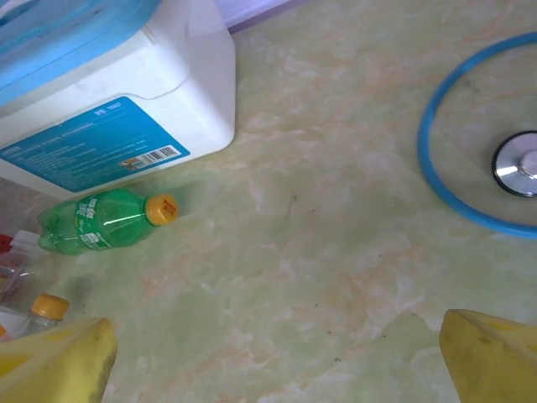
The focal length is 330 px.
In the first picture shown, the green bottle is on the left.
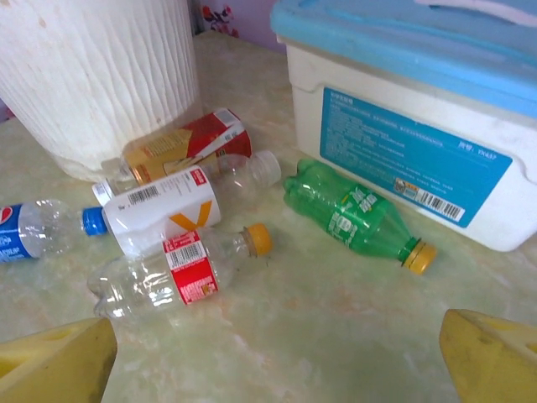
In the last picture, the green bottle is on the right.
